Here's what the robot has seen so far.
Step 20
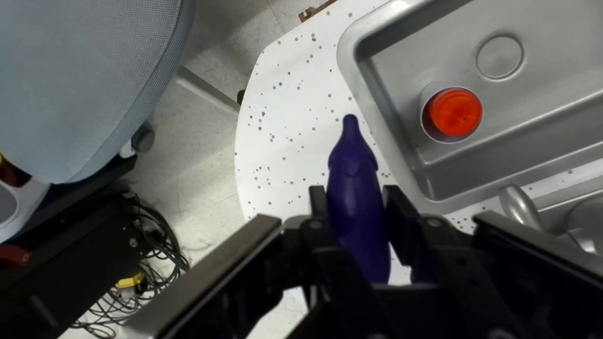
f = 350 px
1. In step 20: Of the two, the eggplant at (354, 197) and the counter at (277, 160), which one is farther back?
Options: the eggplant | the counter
the counter
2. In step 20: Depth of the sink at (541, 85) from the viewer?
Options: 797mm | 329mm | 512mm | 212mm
329mm
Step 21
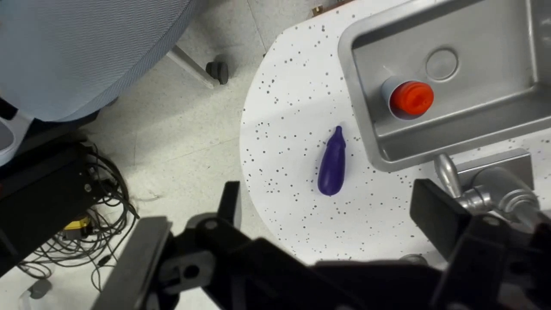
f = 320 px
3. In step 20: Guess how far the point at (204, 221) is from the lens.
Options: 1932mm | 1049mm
1049mm
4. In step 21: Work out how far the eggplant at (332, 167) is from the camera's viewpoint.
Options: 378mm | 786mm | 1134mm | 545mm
378mm
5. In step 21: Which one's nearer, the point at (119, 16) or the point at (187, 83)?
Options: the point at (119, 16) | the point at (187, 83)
the point at (119, 16)
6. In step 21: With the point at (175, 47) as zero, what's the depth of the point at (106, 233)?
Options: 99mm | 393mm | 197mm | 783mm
393mm
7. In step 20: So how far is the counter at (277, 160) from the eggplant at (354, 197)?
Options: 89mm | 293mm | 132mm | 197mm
197mm
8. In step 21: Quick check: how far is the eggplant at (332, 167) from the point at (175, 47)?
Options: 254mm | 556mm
556mm
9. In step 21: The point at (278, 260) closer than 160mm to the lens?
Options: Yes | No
Yes
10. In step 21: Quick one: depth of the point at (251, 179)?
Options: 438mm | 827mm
438mm
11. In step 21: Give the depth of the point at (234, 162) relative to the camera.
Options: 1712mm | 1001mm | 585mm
1001mm
